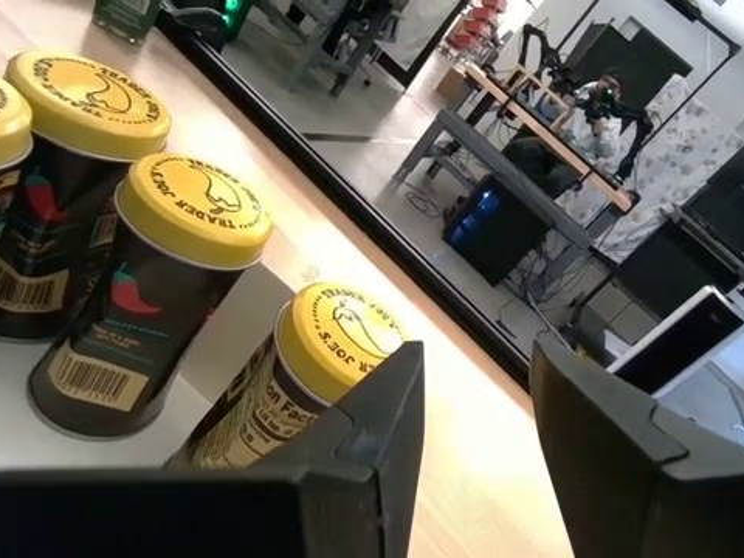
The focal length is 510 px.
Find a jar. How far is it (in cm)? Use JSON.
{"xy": [196, 225], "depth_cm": 15.8}
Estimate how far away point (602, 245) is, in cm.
368.2
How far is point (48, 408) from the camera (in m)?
0.186
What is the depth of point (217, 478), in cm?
3.5
